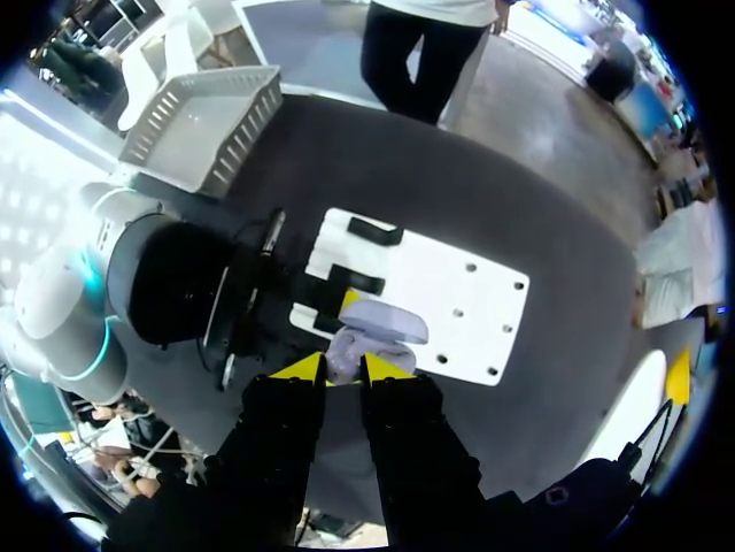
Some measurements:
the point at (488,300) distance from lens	27.5cm
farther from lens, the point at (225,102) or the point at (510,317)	the point at (225,102)
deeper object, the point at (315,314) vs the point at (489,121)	the point at (489,121)
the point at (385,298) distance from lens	28.8cm
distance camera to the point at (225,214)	32.3cm
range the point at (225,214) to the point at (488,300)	38.6cm
